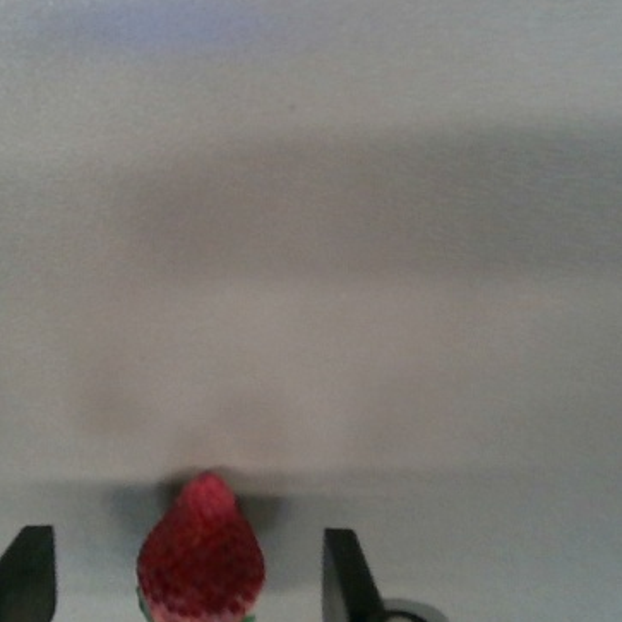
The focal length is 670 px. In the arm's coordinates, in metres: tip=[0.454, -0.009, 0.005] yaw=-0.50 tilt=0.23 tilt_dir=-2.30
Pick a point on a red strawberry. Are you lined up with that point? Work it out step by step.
Red strawberry: pixel (201, 559)
Spot straight below the gripper: (193, 559)
Error right in the picture ≈ 0.002 m
Error up in the picture ≈ 0.005 m
Picture right, in the arm's axes = (cos(yaw), sin(yaw)) = (cos(-0.50), sin(-0.50)) = (0.878, -0.479)
Picture up, in the arm's axes = (-sin(yaw), cos(yaw)) = (0.479, 0.878)
Move = error right · picture right + error up · picture up = 0.002 · (0.878, -0.479) + 0.005 · (0.479, 0.878) = (0.004, 0.003) m
Goal = tip + move = (0.454, -0.009) + (0.004, 0.003) = (0.458, -0.006) m
Distance to move = √(0.004² + 0.003²) = 0.005 m
Lined up (within 0.02 m)? 0.005 < 0.02, so yes
